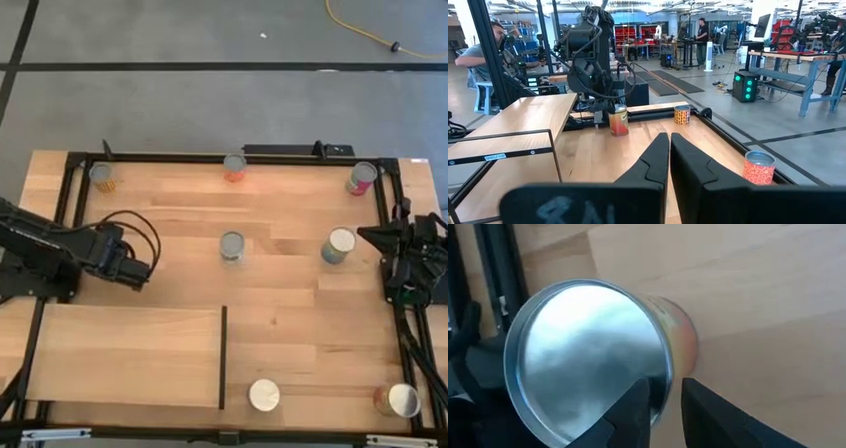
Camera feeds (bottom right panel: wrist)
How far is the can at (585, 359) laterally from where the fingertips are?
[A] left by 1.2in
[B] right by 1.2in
A
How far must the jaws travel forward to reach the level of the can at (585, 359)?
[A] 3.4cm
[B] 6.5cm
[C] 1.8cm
C
